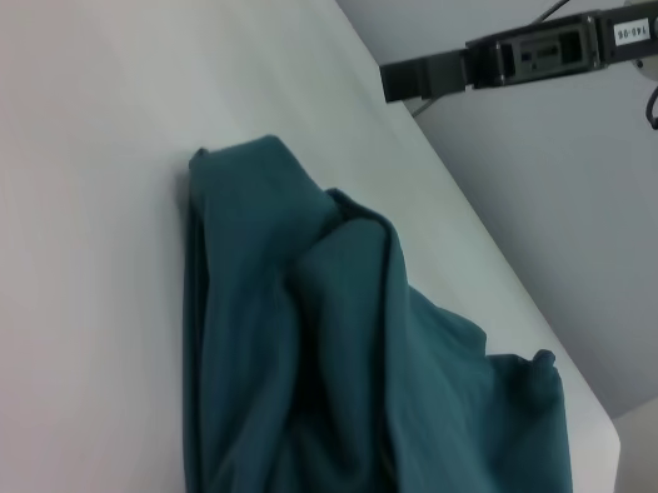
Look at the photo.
Of the spot at (121, 3) and the spot at (397, 330), the one with the larger depth is the spot at (121, 3).
The distance separating the spot at (656, 432) and the spot at (397, 330) is roughly 2.492 m.
Taking the spot at (24, 327) as the reference, the spot at (219, 14) is farther away by 0.303 m.
